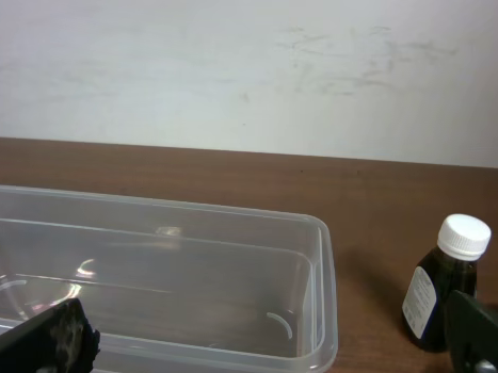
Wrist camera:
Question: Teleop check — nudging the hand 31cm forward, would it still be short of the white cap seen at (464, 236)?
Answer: No.

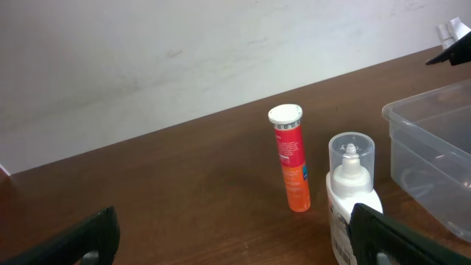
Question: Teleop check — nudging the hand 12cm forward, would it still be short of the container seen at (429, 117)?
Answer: Yes.

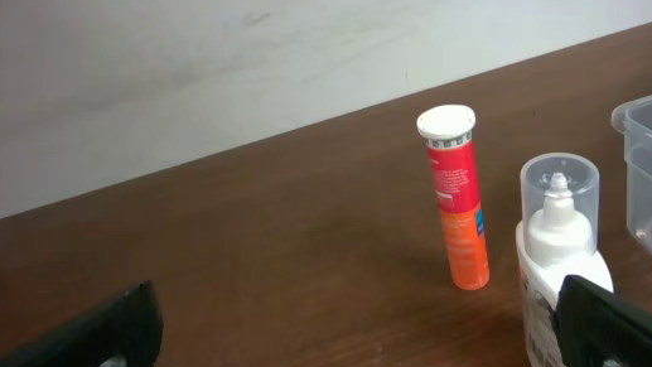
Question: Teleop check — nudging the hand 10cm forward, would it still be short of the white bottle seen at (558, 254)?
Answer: No.

